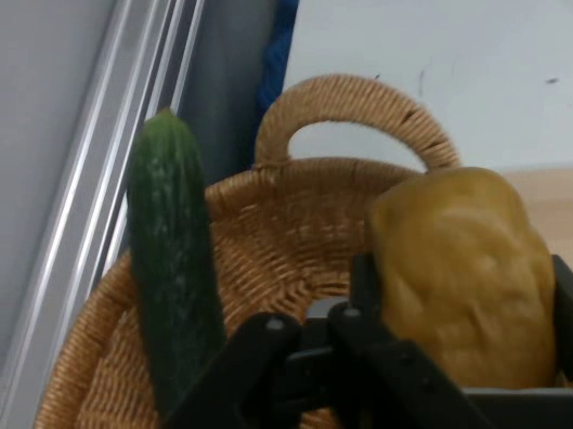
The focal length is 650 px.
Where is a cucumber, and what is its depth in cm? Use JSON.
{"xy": [174, 256], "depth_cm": 28.1}
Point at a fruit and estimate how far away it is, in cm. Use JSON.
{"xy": [465, 278], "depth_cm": 15.1}
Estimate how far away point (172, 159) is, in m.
0.285
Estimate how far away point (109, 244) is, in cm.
51.5
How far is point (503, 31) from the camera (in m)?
0.443
